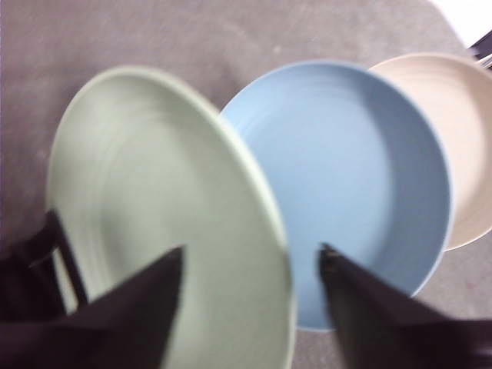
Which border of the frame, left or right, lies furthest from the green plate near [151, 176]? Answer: right
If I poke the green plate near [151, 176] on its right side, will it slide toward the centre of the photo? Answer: no
